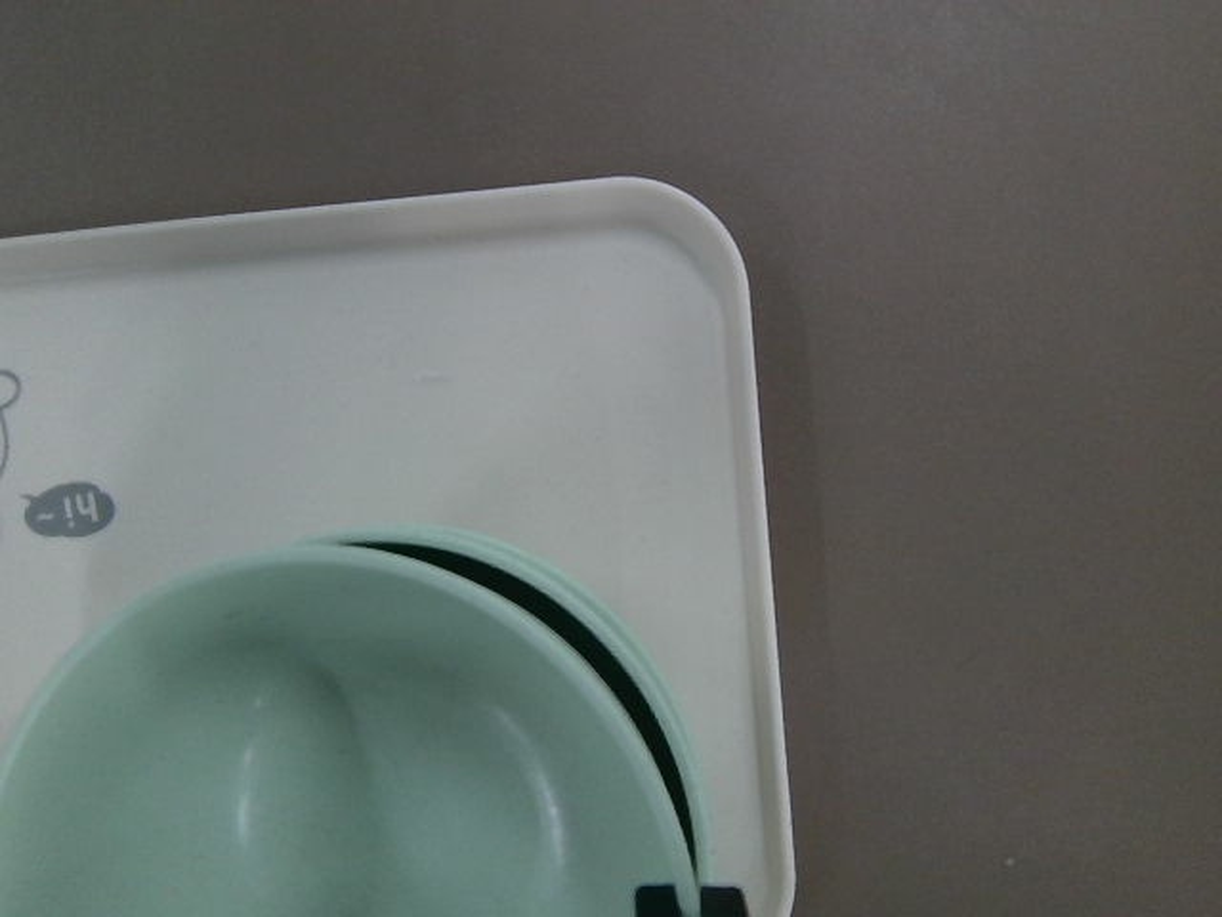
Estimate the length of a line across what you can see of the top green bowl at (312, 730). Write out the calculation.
Real size ≈ 13.3 cm
Edge pixels: (20, 731), (634, 731)
Size in pixels = 634 - 20 = 614 px
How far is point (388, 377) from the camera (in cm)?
25.3
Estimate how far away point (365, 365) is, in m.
0.254
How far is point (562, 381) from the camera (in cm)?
24.9
